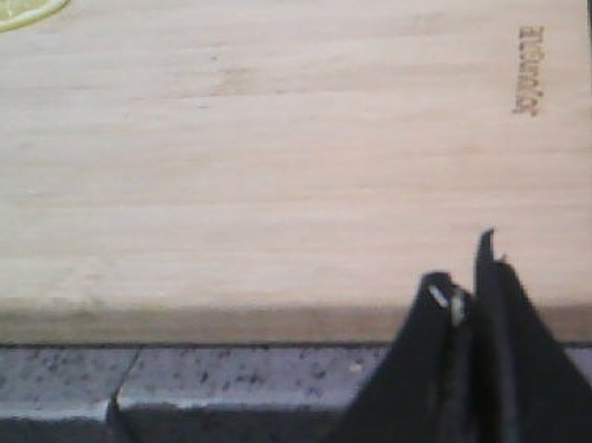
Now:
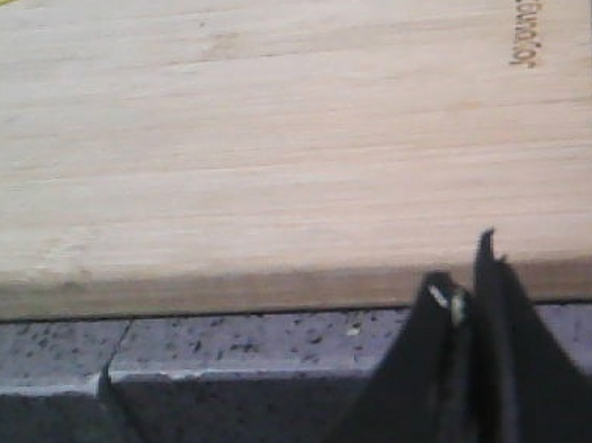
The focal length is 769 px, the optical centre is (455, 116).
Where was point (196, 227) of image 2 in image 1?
[207, 260]
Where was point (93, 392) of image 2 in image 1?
[101, 417]
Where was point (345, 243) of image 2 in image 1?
[352, 281]
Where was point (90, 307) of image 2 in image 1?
[100, 334]
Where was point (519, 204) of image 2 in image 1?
[520, 249]
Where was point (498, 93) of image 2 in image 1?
[501, 138]
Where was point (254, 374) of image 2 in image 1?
[259, 406]
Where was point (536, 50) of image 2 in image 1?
[538, 99]
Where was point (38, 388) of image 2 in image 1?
[48, 413]
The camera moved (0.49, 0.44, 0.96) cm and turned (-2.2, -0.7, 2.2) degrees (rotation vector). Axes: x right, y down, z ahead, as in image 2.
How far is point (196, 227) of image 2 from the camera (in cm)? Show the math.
Match in image 1: (207, 260)
Lens distortion: small
With the camera's turn undone = (207, 260) rotated by (2.2, 0.7, -2.2) degrees = (224, 238)
Shift in x = 224 - 196 = 28 px
Pixels from centre = 224 - 455 = -231 px
Depth = (focal length × move right - pixels from centre × move ahead) / shift = (769 × 0.49 - (-231) × 0.96) / 28 = (376.81 - (-221.76)) / 28 = 598.57 / 28 = 21.4 cm
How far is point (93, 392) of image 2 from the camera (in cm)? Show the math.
Match in image 1: (101, 417)
Lens distortion: small
With the camera's turn undone = (101, 417) rotated by (2.2, 0.7, -2.2) degrees = (128, 395)
Shift in x = 128 - 93 = 35 px
Pixels from centre = 128 - 455 = -327 px
Depth = (focal length × move right - pixels from centre × move ahead) / shift = (769 × 0.49 - (-327) × 0.96) / 35 = (376.81 - (-313.92)) / 35 = 690.73 / 35 = 19.7 cm
